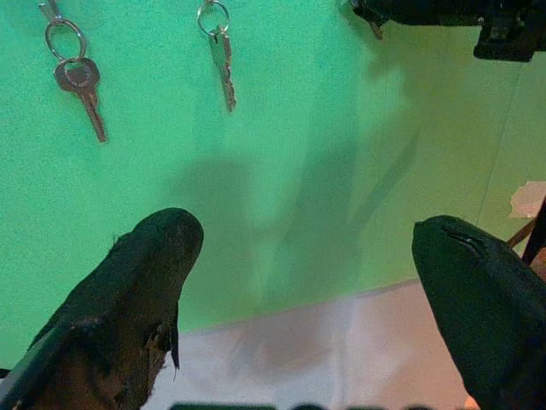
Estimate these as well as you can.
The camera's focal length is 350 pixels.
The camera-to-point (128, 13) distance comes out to 19.9 centimeters.
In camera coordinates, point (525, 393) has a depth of 6.0 centimeters.
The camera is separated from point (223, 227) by 28.9 centimeters.
